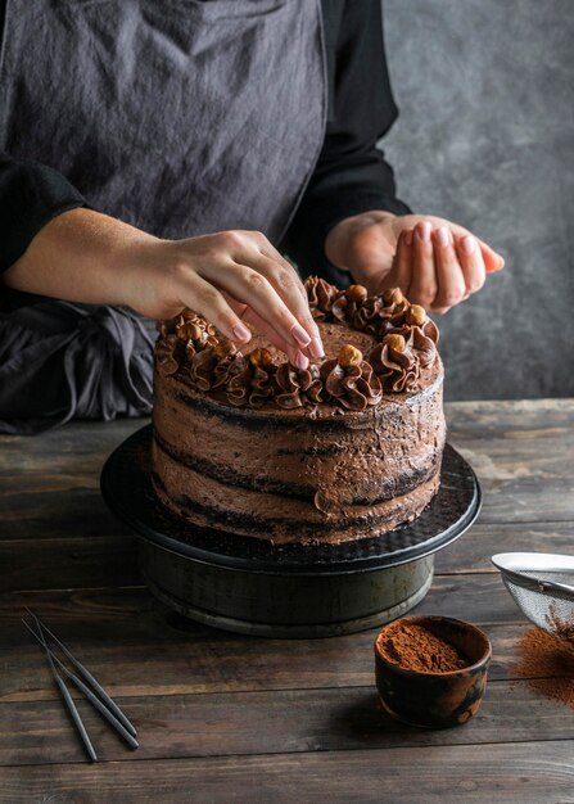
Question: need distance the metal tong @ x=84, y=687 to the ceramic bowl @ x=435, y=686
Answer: Roughly 22.8 cm in a straight line.

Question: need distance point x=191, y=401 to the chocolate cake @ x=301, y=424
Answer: Roughly 8.1 cm in a straight line.

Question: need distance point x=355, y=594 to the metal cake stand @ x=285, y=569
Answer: Roughly 7.1 cm in a straight line.

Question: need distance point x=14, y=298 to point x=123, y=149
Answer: Roughly 16.8 cm in a straight line.

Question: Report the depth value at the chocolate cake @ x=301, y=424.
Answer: Depth: 115.7 cm.

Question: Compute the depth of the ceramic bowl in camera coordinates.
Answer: That's 108.4 cm.

